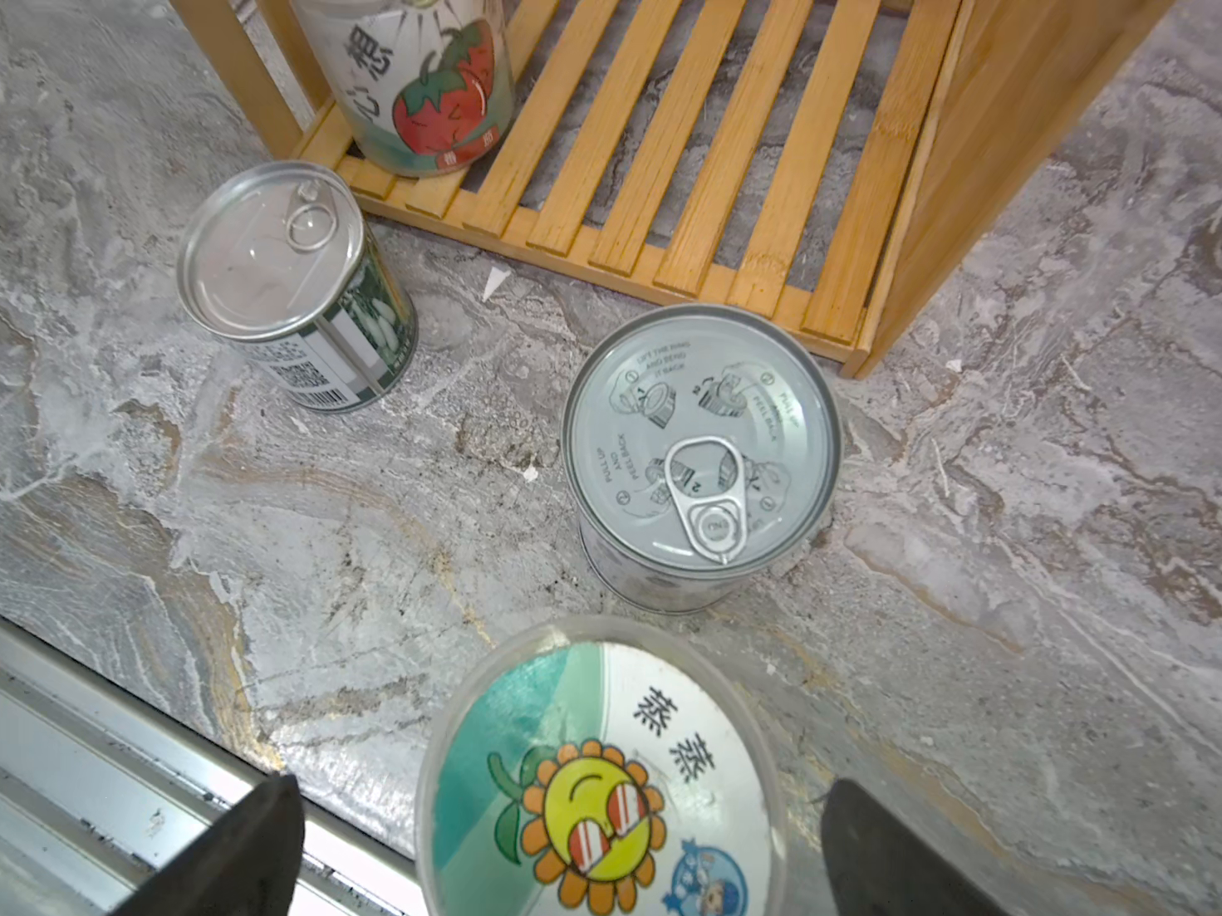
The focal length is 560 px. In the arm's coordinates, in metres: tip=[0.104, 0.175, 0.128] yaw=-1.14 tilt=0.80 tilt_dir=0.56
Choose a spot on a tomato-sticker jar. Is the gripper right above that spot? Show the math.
Tomato-sticker jar: pixel (412, 56)
Spot straight below the gripper: (583, 779)
Offset right in the image ≈ -0.065 m
Offset up in the image ≈ 0.235 m
Image right, in the arm's axes = (cos(yaw), sin(yaw)) = (cos(-1.14), sin(-1.14)) = (0.418, -0.909)
Image up, in the arm's axes = (-sin(yaw), cos(yaw)) = (0.909, 0.418)
Move = offset right * image right + offset up * image up = -0.065 * (0.418, -0.909) + 0.235 * (0.909, 0.418) = (0.186, 0.157) m
Target = tip + move = (0.104, 0.175) + (0.186, 0.157) = (0.290, 0.332) m
Length of the move = sqrt(0.186^2 + 0.157^2) = 0.243 m
Lined up (within 0.02 m)? 0.243 >= 0.02, so no
